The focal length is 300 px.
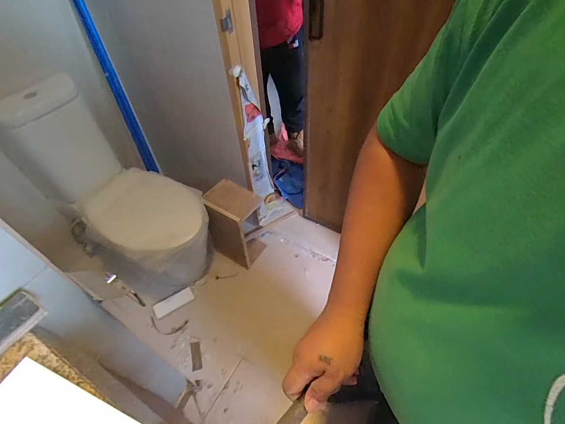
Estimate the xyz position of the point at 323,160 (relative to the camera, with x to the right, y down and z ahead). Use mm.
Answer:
(180, -226, 1317)

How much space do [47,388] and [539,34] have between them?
1.932ft

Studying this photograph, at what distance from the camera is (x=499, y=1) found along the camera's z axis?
189mm

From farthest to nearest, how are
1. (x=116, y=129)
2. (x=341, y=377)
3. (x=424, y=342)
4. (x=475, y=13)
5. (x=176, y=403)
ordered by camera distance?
(x=116, y=129), (x=176, y=403), (x=341, y=377), (x=424, y=342), (x=475, y=13)

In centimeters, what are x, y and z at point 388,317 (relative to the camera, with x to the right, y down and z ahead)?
(10.7, 10.6, 30.4)

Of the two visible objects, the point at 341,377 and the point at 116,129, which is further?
the point at 116,129

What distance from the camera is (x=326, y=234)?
5.423 feet

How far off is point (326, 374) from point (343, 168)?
3.737ft

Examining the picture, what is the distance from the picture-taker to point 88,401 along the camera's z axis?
0.369 meters

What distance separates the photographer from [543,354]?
16.6 centimetres

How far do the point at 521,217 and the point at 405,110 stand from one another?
0.614ft

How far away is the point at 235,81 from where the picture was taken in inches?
42.62

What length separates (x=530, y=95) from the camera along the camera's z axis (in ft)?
0.540

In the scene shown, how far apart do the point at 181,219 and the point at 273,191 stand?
54.2 cm

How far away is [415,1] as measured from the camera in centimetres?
74.3

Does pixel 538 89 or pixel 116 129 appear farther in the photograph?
pixel 116 129

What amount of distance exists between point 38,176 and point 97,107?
1.230ft

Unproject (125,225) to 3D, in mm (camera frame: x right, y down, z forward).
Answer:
(-618, 54, 1183)

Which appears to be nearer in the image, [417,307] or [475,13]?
[475,13]

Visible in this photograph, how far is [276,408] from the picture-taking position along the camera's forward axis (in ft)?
3.797

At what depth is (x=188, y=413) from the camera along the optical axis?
44.42 inches

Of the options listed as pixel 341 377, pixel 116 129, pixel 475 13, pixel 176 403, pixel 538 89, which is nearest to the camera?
pixel 538 89

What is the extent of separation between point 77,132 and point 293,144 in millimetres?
1224
